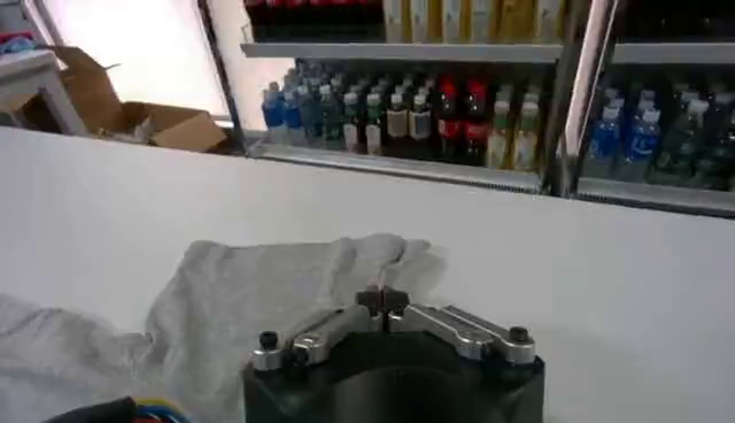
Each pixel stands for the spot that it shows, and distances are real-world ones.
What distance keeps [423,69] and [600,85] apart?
52.7 centimetres

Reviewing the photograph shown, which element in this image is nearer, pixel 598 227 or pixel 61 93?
pixel 598 227

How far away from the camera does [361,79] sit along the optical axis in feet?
3.990

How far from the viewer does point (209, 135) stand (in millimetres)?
2010

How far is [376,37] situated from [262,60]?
1.065 m

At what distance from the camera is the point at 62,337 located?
0.225 metres

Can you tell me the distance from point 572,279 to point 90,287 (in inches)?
12.28

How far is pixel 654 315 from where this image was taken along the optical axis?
0.640 ft

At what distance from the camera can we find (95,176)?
1.303 feet

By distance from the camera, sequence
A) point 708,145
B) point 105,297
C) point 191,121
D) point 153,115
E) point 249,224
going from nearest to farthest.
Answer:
point 105,297
point 249,224
point 708,145
point 191,121
point 153,115

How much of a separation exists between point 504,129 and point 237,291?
930mm

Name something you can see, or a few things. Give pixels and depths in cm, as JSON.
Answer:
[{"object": "shirt", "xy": [254, 299], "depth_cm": 23.3}]

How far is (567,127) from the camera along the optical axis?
858 mm

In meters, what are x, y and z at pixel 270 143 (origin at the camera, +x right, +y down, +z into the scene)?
(-0.350, -0.261, 1.312)

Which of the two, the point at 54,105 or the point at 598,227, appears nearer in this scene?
the point at 598,227

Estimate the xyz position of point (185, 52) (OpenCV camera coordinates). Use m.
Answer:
(-0.988, -0.880, 1.999)

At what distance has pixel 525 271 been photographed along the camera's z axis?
228 millimetres

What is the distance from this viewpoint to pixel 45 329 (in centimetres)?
23.2
